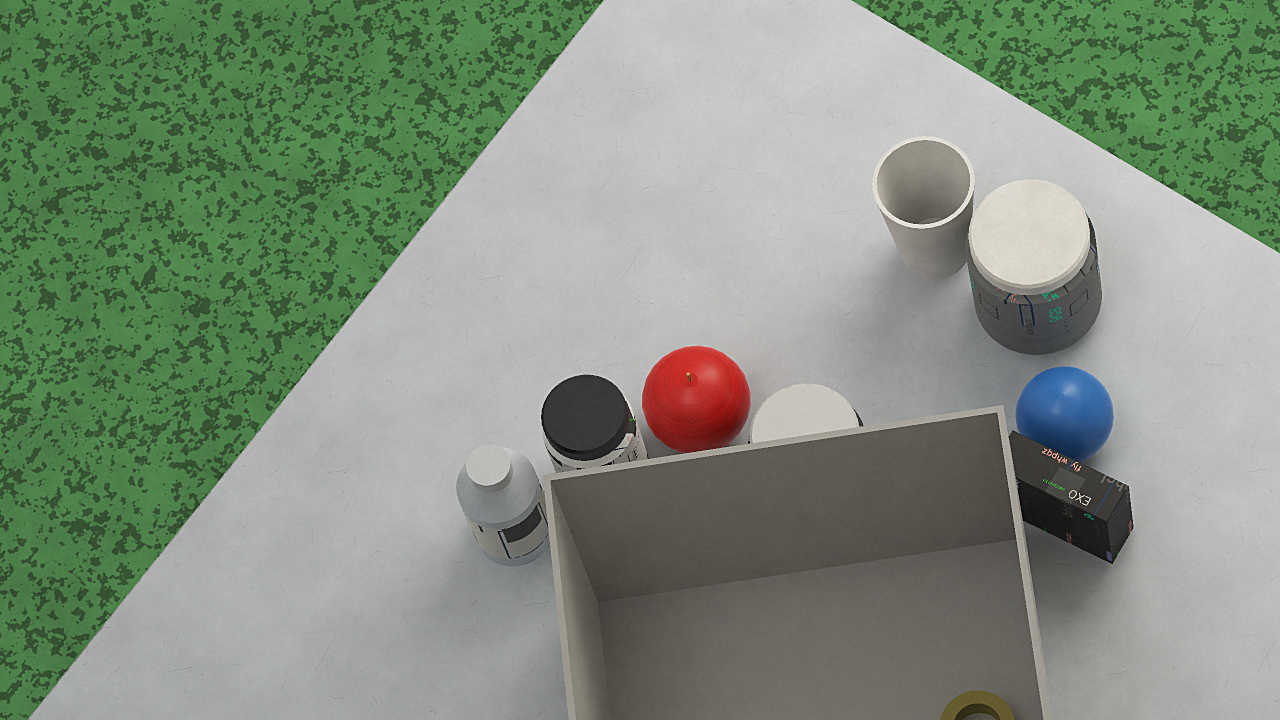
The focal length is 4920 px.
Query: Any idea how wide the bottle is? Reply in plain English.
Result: 0.05 m or so.
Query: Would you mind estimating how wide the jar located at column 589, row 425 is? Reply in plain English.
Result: roughly 0.06 m
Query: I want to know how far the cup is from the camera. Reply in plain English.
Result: 3.44 m from the camera.
